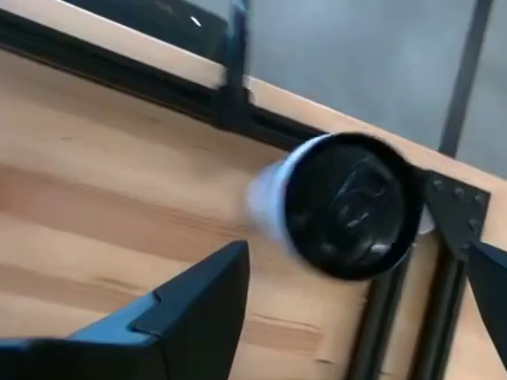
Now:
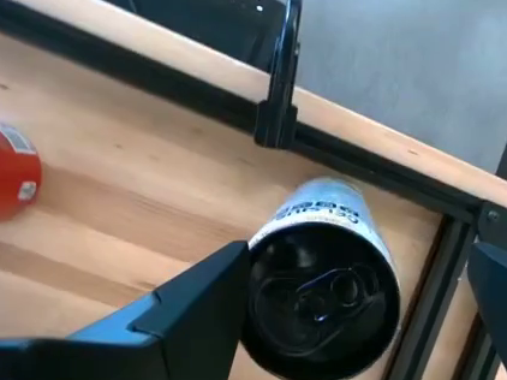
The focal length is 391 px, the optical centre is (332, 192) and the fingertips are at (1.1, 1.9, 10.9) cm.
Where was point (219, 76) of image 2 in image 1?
[170, 64]
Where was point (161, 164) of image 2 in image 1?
[116, 155]
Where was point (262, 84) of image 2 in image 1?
[214, 73]
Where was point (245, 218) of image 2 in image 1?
[210, 205]
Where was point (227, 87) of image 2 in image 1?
[180, 74]
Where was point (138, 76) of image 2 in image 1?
[87, 65]
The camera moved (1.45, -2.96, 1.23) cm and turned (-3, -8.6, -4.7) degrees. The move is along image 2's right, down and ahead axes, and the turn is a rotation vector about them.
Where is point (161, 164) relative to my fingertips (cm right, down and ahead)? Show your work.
In image 1: (116, 155)
Lens distortion: small
Corrected for the turn = (116, 155) rotated by (3, 8.6, 4.7) degrees = (190, 123)
Parallax in y = 123 - 164 = -41 px
Pixels from centre = 123 - 192 = -69 px
Depth = (focal length × move down - pixels from centre × move ahead) / parallax = (391 × (-2.96) - (-69) × 1.23) / (-41) = (-1157.36 - (-84.87)) / (-41) = -1072.49 / (-41) = 26.2 cm
Right of the camera = (x - centre x) × depth / focal length = (161 - 332) × 26.2 / 391 = -11.5 cm
Down from the camera = (y - centre y) × depth / focal length = (164 - 192) × 26.2 / 391 = -1.9 cm
Offset = (right, down, depth) - fingertips = (-11.5, -1.9, 26.2) - (1.1, 1.9, 10.9) = (-12.6, -3.8, 15.3) cm
Between the fingers? no
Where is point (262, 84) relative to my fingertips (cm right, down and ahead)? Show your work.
In image 1: (214, 73)
Lens distortion: small
Corrected for the turn = (214, 73) rotated by (3, 8.6, 4.7) degrees = (285, 48)
Parallax in y = 48 - 84 = -36 px
Pixels from centre = 48 - 192 = -144 px
Depth = (focal length × move down - pixels from centre × move ahead) / parallax = (391 × (-2.96) - (-144) × 1.23) / (-36) = (-1157.36 - (-177.12)) / (-36) = -980.24 / (-36) = 27.2 cm
Right of the camera = (x - centre x) × depth / focal length = (262 - 332) × 27.2 / 391 = -4.9 cm
Down from the camera = (y - centre y) × depth / focal length = (84 - 192) × 27.2 / 391 = -7.5 cm
Offset = (right, down, depth) - fingertips = (-4.9, -7.5, 27.2) - (1.1, 1.9, 10.9) = (-6.0, -9.4, 16.3) cm
Between the fingers? no
